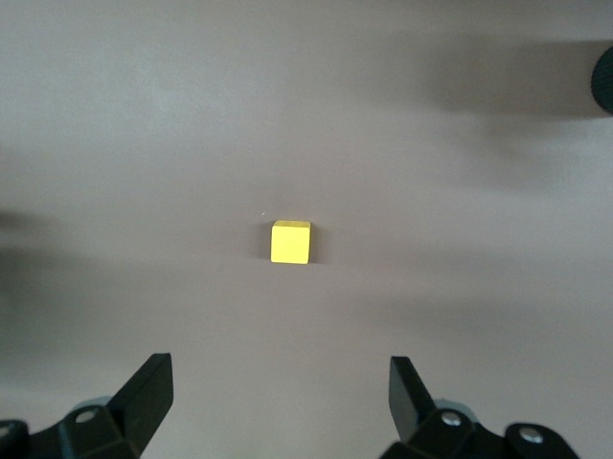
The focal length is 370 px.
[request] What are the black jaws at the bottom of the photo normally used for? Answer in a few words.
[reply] Gripping and picking up objects
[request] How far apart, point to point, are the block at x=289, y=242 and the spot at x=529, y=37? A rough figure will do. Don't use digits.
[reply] sixteen inches
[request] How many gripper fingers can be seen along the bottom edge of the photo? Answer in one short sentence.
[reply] There are two gripper fingers along the bottom edge.
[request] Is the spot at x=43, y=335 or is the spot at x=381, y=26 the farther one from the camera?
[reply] the spot at x=43, y=335
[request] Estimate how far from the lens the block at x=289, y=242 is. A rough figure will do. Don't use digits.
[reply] nineteen inches
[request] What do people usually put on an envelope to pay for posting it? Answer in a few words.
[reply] A postage stamp
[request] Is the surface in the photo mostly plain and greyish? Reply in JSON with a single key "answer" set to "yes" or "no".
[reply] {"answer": "yes"}
